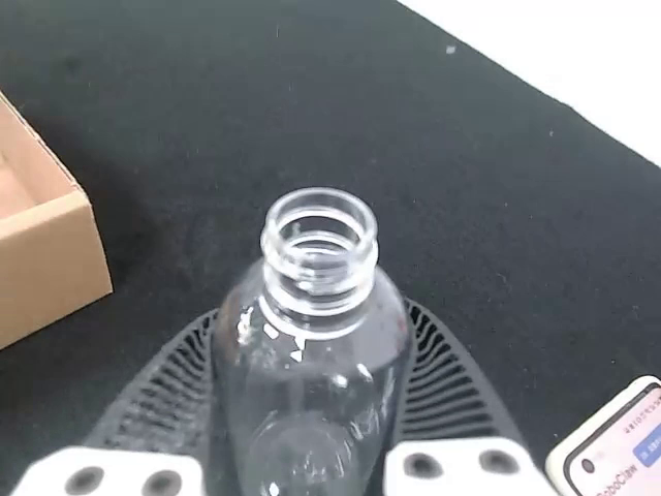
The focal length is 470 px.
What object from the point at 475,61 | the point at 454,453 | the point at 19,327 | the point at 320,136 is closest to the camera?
the point at 454,453

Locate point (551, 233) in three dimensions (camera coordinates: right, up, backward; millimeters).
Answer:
(120, 5, -249)

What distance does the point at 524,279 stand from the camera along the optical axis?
22.6 centimetres

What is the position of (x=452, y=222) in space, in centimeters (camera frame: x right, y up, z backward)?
(6.6, 1.0, -24.3)

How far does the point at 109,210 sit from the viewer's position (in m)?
0.214

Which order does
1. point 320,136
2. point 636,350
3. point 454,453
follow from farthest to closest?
point 320,136 > point 636,350 > point 454,453

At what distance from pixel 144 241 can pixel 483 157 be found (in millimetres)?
198

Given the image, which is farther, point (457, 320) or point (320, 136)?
point (320, 136)

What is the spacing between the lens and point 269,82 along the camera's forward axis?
0.301 metres

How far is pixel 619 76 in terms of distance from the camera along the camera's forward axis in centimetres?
35.1

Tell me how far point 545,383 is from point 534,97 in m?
0.230

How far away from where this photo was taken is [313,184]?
0.245m

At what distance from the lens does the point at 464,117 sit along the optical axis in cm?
31.0

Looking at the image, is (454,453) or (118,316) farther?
(118,316)

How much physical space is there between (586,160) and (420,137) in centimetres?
10.8

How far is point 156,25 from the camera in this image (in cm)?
32.5

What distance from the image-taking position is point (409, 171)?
0.866ft

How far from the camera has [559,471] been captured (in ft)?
0.555

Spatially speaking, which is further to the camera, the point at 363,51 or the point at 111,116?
the point at 363,51

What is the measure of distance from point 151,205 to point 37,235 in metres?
0.078

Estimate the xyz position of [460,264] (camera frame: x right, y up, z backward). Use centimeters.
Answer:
(6.5, -1.0, -22.5)

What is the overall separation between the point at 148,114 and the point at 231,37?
0.341ft

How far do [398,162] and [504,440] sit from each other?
0.664ft
